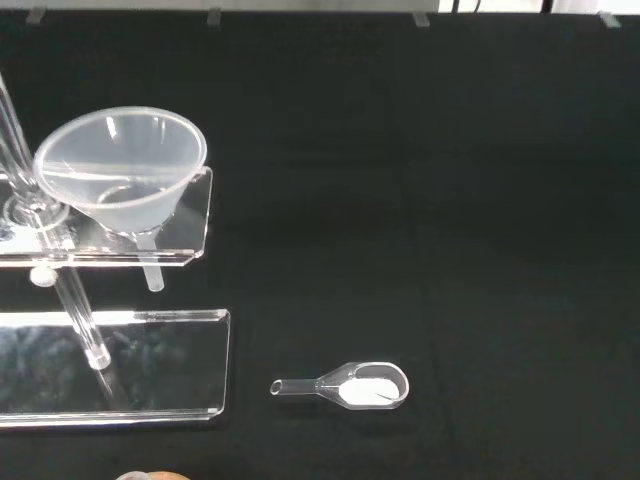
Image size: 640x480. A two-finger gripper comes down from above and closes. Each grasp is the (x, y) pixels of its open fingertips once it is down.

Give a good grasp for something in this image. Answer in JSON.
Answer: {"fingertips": [[360, 361], [364, 418]]}

